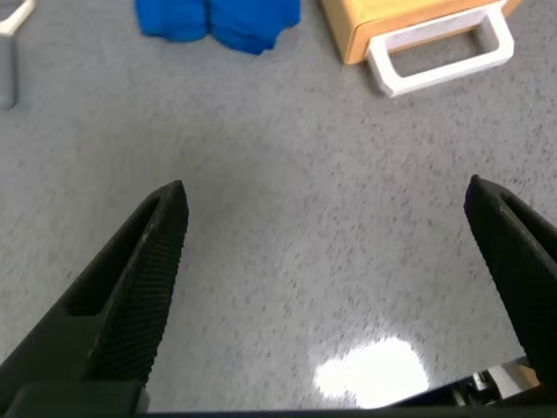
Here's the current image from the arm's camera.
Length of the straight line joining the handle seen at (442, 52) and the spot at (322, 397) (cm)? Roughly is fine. 40
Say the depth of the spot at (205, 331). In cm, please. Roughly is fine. 38
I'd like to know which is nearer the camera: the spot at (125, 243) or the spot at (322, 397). spot at (125, 243)
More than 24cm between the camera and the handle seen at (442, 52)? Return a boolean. True
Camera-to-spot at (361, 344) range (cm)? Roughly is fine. 37
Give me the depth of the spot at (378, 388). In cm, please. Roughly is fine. 37
